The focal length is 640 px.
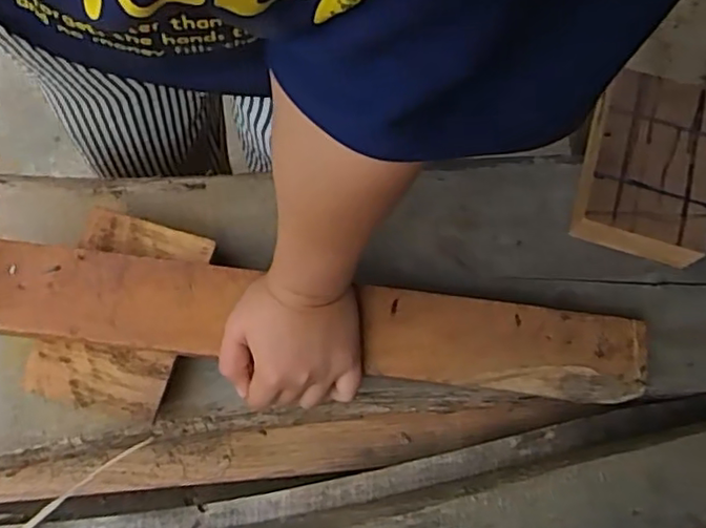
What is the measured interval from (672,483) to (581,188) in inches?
9.89

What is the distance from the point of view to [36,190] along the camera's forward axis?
58.8 centimetres

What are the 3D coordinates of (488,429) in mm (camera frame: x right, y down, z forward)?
(119, 147, 574)

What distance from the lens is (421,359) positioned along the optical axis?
50.3 cm

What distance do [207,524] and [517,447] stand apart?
260mm

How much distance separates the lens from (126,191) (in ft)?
1.903

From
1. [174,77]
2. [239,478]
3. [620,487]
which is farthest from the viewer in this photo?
[239,478]

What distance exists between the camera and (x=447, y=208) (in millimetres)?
601

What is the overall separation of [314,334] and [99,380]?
0.567 feet

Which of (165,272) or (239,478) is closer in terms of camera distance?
(165,272)

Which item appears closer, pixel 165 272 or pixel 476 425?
pixel 165 272

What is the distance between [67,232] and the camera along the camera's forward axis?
1.940ft

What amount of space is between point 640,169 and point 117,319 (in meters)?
0.451

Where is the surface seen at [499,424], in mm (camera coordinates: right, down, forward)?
(130, 142, 575)

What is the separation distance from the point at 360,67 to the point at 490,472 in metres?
0.398

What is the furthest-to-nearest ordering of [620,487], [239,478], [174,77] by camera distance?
1. [239,478]
2. [620,487]
3. [174,77]

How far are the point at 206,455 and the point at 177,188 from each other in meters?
0.238

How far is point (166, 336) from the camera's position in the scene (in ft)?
1.578

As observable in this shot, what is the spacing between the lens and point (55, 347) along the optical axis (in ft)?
1.616

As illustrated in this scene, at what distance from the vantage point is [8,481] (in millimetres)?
537

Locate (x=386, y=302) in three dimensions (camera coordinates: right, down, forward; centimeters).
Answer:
(2.6, 3.1, 51.7)

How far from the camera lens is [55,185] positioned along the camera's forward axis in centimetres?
59.0

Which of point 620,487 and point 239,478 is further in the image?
point 239,478
